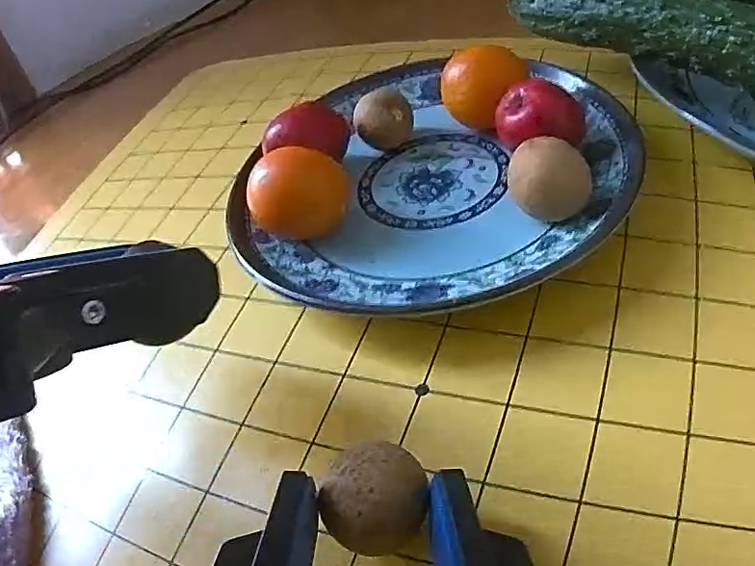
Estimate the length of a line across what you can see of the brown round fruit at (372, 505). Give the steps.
Real span: about 2.5 cm
Opposite edges: (372, 440), (372, 556)
Apparent span = 556 - 440 = 116 px
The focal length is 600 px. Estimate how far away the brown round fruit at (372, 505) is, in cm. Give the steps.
Depth = focal length * real span / apparent span = 600 * 2.5 / 116 = 12.9 cm
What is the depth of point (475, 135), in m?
0.221
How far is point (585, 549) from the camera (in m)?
0.121
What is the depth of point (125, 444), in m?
0.174
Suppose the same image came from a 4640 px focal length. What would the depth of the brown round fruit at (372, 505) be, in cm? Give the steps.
Depth = focal length * real span / apparent span = 4640 * 2.5 / 116 = 100.0 cm
